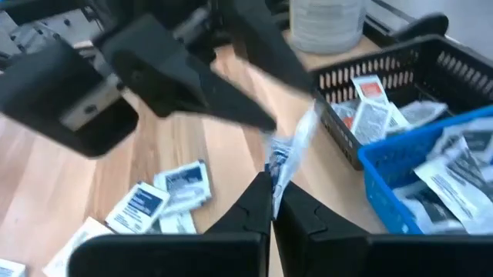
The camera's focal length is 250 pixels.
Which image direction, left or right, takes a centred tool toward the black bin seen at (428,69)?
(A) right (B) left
A
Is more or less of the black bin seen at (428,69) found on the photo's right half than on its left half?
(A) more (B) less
A
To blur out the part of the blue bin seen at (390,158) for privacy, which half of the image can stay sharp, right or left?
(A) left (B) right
A
